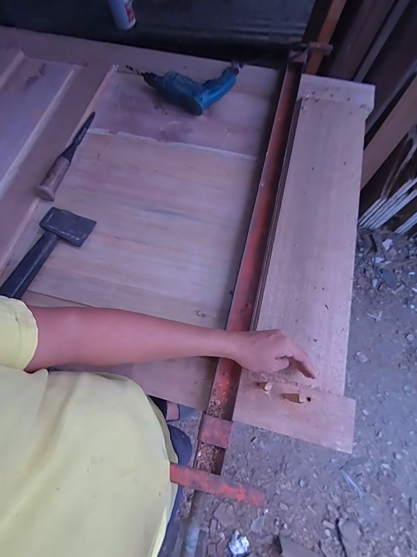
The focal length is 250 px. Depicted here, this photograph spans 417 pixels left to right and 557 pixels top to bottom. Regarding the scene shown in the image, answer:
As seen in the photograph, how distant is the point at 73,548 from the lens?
188 millimetres

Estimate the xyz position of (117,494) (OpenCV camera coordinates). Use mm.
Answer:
(-89, 210, 247)

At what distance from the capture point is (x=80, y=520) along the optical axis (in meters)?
0.204

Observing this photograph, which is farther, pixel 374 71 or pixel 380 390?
pixel 380 390

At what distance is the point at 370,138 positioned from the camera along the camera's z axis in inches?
45.06

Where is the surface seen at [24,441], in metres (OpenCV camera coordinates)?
(-0.143, 0.127, 0.197)

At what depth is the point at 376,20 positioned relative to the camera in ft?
2.651

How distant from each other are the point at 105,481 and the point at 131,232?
0.503 meters

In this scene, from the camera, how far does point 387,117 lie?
1063 mm

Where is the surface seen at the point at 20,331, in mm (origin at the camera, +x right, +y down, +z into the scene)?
(-202, 57, 272)

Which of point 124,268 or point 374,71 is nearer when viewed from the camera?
point 124,268

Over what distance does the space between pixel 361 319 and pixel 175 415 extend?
111.2 centimetres

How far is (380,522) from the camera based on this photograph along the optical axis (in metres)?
1.116

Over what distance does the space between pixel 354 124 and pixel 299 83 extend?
7.98 inches

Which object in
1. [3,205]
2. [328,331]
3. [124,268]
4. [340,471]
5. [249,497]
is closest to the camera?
[249,497]

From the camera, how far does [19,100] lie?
2.566 ft

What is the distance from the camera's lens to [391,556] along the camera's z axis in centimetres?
107.7

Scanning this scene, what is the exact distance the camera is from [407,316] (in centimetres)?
141.9

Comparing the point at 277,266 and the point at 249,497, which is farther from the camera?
the point at 277,266

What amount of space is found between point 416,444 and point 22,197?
1.873 metres

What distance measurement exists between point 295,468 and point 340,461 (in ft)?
0.707

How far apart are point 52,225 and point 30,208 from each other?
0.115 meters

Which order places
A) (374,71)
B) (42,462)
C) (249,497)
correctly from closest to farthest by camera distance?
(42,462)
(249,497)
(374,71)
